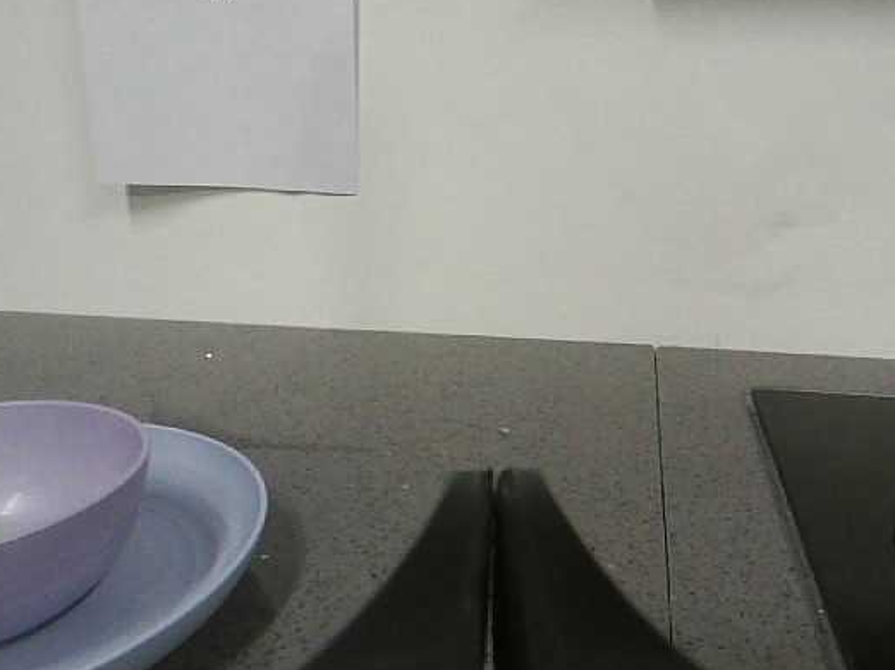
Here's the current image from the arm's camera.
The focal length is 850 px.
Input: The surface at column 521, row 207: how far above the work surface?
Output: about 107 mm
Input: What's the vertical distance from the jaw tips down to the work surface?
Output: about 142 mm
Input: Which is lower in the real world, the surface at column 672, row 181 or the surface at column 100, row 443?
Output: the surface at column 100, row 443
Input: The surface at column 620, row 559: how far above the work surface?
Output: about 0 mm
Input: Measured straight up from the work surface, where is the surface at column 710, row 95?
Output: about 191 mm
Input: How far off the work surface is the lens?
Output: about 203 mm
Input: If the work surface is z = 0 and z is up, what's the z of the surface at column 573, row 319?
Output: about 18 mm
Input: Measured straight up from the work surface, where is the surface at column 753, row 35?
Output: about 232 mm
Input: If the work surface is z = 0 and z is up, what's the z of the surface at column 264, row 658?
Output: about 0 mm
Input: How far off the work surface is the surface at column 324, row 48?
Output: about 224 mm
